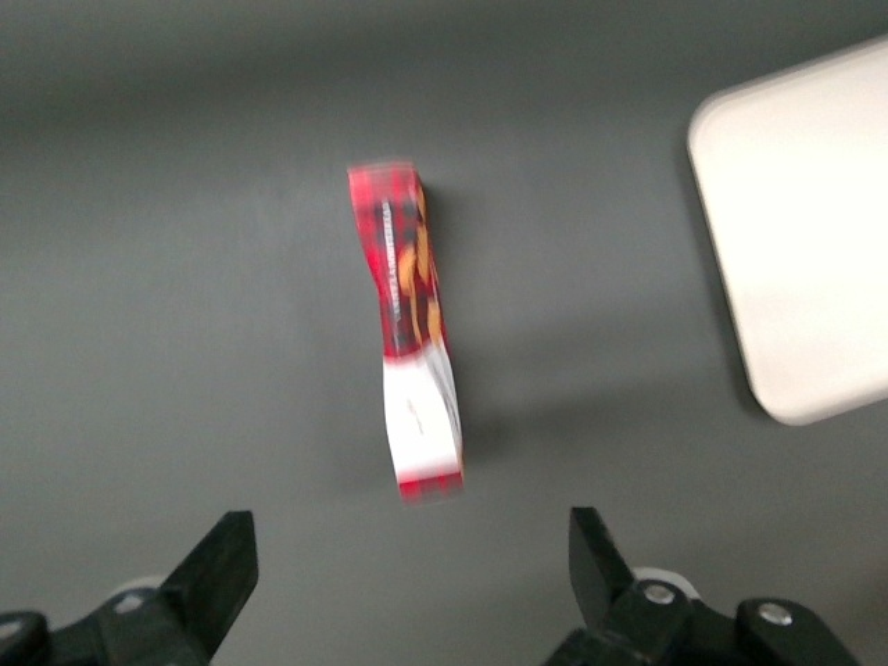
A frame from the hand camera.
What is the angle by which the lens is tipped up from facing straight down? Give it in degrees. Approximately 7°
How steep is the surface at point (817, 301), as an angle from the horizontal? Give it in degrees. Approximately 0°
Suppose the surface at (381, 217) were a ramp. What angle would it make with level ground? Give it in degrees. Approximately 5°
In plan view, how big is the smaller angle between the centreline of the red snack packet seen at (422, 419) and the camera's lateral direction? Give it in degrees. Approximately 80°
